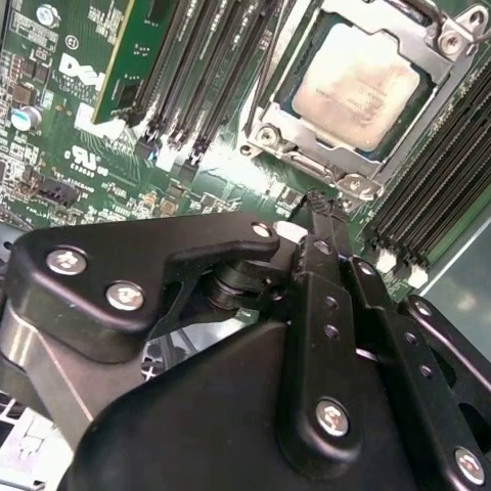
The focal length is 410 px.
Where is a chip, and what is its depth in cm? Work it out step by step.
Location: (358, 84)
Edge pixels: (324, 137), (388, 36)
Span in the image = sqrt((388 - 324)^2 + (137 - 36)^2) = 120 px
Physical span ≈ 4.7 cm
Depth = focal length * physical span / span in the image = 410 * 4.7 / 120 = 16.1 cm
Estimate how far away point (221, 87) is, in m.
0.172
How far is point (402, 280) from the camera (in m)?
0.229
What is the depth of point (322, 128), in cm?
17.7
